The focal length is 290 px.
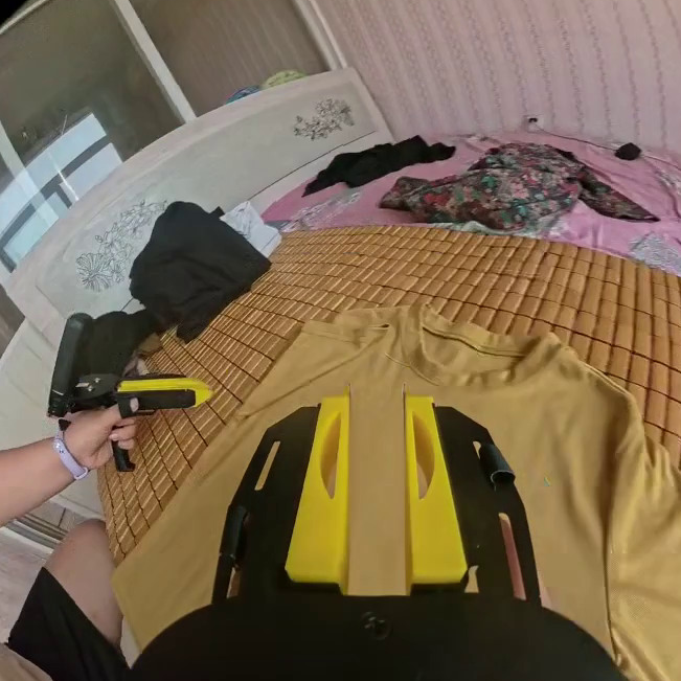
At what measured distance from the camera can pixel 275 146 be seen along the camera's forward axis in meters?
1.106

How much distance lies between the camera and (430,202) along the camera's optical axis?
0.526 meters

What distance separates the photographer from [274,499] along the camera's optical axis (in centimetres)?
7.0

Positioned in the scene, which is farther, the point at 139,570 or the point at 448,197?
the point at 448,197

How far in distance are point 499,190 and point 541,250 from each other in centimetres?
15.5

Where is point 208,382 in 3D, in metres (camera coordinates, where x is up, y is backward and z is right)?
(-0.064, -0.469, -0.223)

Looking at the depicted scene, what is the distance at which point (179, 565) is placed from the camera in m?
0.241

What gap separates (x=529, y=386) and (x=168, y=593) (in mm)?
445

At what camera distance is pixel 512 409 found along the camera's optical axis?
22.8 cm

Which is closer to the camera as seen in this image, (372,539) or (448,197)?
(372,539)

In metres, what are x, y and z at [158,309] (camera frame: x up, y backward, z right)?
(0.094, -0.685, -0.465)

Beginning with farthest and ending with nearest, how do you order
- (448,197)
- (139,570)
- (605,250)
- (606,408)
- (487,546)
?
(448,197) → (605,250) → (139,570) → (606,408) → (487,546)

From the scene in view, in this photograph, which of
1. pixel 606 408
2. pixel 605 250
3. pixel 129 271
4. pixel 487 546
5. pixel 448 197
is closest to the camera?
pixel 487 546

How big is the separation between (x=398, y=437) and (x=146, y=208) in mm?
1129

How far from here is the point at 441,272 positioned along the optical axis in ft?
1.364

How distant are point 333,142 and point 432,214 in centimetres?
101.7

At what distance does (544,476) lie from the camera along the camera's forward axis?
17.5 centimetres

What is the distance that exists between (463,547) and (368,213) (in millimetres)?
759

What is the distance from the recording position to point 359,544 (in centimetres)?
19.7

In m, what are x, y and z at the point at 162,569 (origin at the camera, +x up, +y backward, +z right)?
(-0.252, -0.243, -0.223)

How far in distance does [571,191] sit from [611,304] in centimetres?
33.0

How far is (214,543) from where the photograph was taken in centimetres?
24.7

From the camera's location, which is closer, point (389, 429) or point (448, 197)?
point (389, 429)
